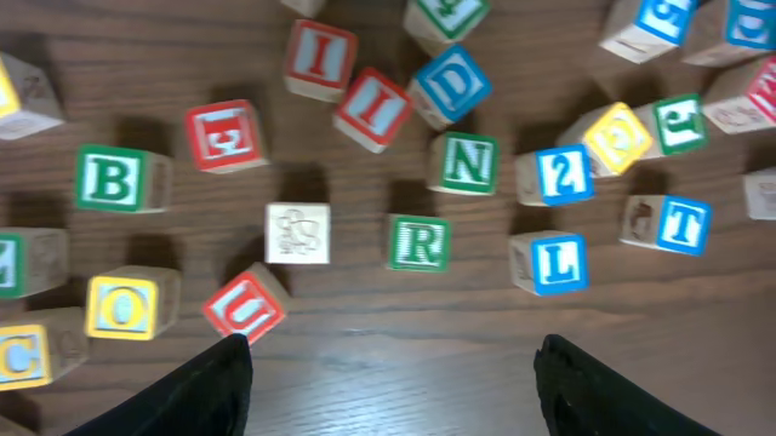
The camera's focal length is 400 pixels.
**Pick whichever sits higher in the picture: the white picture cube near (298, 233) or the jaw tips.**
The white picture cube near (298, 233)

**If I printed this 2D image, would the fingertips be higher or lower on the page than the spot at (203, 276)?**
Lower

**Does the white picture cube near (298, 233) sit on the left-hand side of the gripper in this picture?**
Yes

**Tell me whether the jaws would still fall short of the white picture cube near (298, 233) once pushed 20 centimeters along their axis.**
No

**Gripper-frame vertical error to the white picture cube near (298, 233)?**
Down 2.1 centimeters

